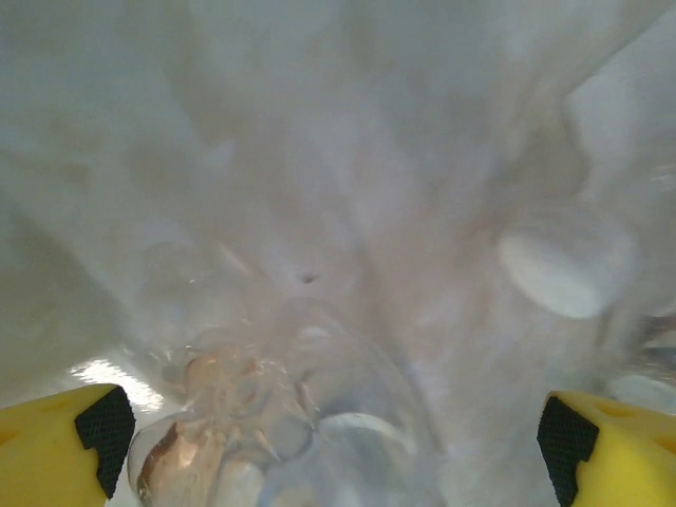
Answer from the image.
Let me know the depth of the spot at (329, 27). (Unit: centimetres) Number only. 10.0
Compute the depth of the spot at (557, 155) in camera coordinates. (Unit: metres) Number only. 0.164
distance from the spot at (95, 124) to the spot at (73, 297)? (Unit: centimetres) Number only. 3.9
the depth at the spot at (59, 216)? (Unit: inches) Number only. 3.4
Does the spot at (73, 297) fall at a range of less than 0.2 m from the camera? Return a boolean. True
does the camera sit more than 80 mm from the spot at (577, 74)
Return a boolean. True
